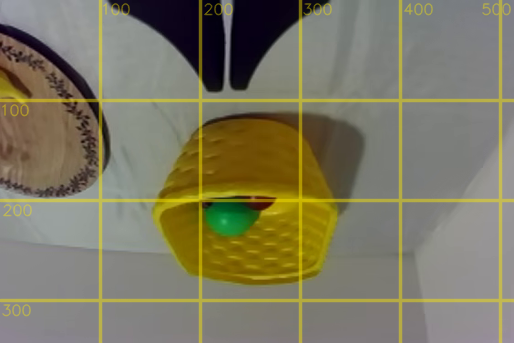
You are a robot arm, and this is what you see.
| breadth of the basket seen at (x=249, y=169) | 7 in. |
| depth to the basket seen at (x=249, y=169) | 12 in. |
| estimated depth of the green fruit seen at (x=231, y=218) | 17 in. |
